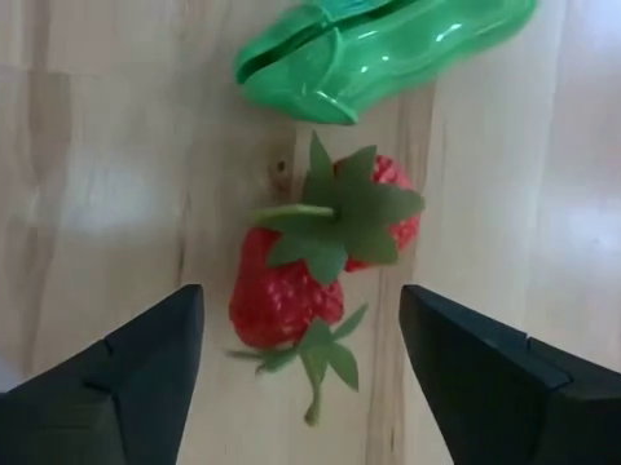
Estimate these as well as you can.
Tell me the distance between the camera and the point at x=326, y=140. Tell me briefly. Maybe 5.3 inches.
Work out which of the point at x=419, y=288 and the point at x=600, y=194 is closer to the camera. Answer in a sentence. It's the point at x=419, y=288.
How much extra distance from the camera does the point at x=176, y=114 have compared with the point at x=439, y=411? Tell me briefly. Roughly 1.2 inches farther from the camera.
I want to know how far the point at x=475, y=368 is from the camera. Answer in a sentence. That's 3.1 inches.
